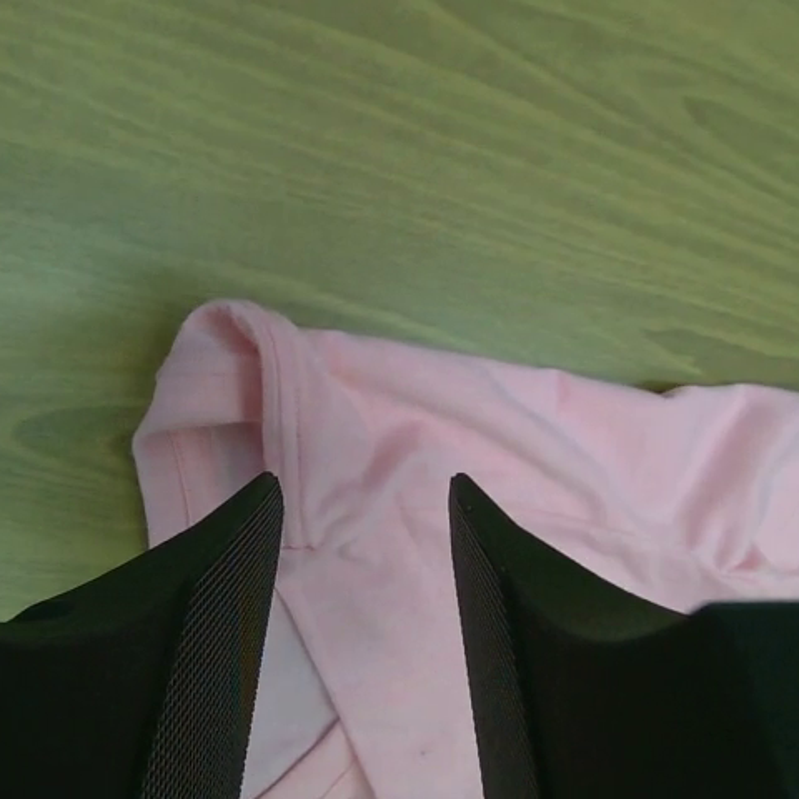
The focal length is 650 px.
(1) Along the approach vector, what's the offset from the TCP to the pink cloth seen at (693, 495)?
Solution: 6.5cm
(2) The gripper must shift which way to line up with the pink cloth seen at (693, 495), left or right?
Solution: right
